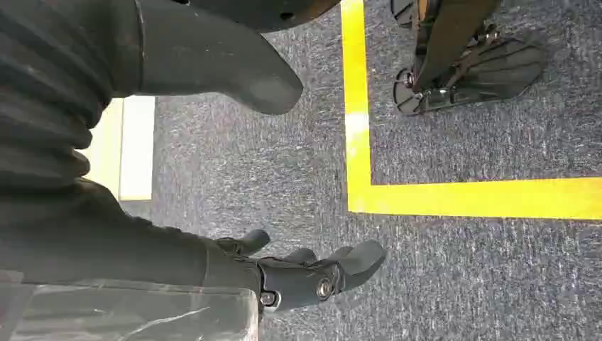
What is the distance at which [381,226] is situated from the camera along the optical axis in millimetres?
640

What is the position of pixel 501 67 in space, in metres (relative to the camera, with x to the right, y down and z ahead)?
(0.325, -0.171, 0.495)

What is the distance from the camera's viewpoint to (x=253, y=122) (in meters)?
0.926

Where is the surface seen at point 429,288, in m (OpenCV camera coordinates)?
(0.240, 0.217, 0.570)

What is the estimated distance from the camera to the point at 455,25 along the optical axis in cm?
30.2

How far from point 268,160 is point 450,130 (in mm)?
485

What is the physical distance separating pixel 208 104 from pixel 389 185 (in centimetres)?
73.4

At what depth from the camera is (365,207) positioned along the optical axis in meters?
0.666

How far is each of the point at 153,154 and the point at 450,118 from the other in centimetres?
121.9

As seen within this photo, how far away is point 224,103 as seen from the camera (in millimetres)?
1023

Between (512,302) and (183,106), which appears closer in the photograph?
(512,302)

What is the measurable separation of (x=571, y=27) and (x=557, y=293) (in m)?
0.396

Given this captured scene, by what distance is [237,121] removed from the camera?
0.972 meters

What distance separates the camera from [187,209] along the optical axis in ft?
3.785

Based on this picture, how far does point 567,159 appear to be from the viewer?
449mm

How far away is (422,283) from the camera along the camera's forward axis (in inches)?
22.86

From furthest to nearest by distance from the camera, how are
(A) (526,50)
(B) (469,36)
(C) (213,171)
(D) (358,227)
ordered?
1. (C) (213,171)
2. (D) (358,227)
3. (A) (526,50)
4. (B) (469,36)

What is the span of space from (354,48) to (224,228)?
0.663 m

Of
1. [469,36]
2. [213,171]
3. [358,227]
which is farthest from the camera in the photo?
[213,171]

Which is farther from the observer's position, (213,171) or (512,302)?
(213,171)

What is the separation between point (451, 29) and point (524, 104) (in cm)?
27.2

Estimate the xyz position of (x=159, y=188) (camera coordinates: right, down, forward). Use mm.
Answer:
(-606, 68, 1307)

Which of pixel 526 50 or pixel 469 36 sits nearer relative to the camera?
pixel 469 36
